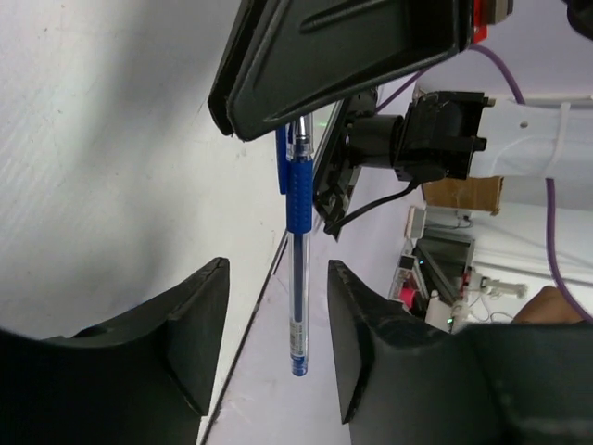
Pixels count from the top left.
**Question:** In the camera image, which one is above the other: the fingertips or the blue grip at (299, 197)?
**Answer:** The blue grip at (299, 197).

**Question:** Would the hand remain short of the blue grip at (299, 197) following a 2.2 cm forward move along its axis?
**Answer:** No.

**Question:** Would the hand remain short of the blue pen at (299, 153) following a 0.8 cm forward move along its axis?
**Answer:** Yes.

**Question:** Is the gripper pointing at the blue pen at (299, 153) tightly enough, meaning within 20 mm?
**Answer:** No.

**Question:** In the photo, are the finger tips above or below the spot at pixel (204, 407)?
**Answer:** Above.

